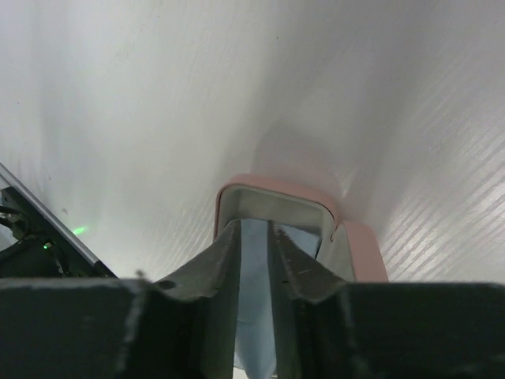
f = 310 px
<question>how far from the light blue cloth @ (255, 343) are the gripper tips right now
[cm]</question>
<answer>11.2 cm.</answer>
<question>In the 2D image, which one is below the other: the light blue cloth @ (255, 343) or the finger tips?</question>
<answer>The light blue cloth @ (255, 343).</answer>
